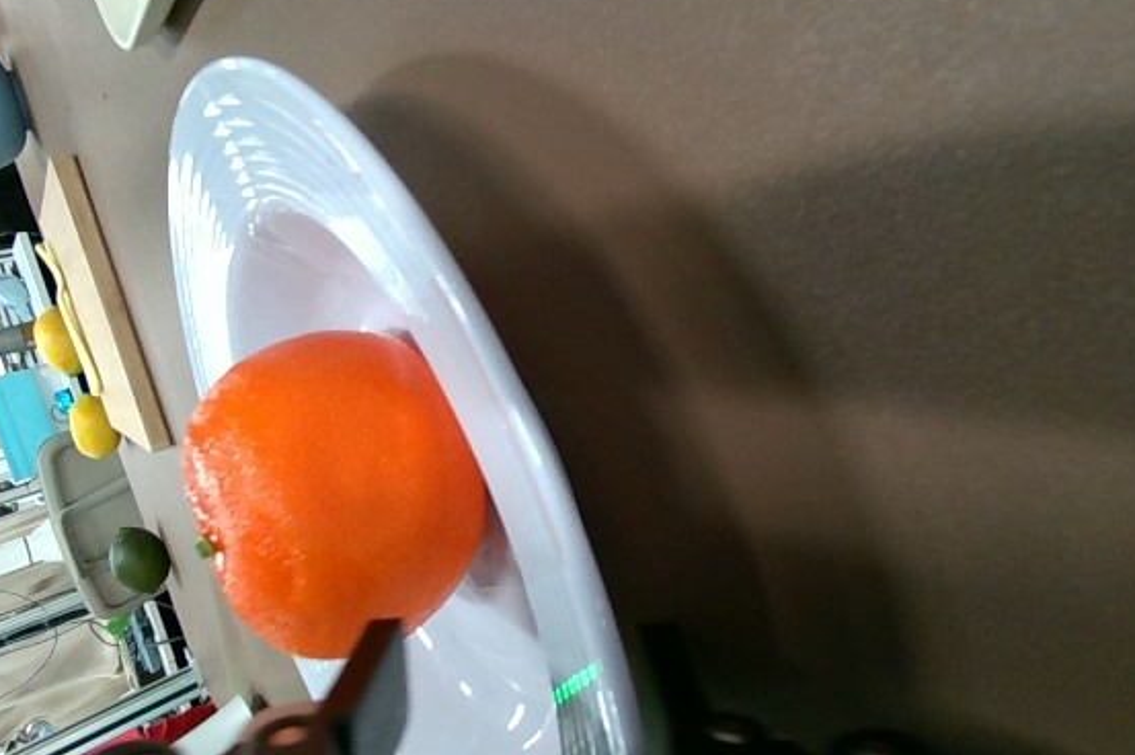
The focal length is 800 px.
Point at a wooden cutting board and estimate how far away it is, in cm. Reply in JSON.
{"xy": [70, 230], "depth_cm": 63.2}
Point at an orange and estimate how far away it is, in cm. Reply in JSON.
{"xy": [331, 470], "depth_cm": 15.3}
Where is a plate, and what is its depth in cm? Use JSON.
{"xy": [298, 234], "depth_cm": 19.0}
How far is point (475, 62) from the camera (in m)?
0.152
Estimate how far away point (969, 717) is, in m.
0.105
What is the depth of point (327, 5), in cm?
19.4
